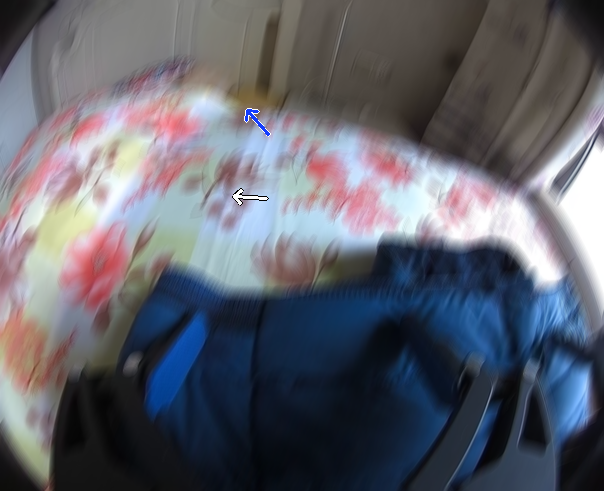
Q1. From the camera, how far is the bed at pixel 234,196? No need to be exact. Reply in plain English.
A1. The bed at pixel 234,196 is at a depth of 20cm.

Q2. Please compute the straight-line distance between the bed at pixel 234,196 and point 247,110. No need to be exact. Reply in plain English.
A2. The estimated distance from point 247,110 to the bed at pixel 234,196 is 68cm.

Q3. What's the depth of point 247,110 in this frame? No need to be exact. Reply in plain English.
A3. Measured from the camera, point 247,110 is 69cm away.

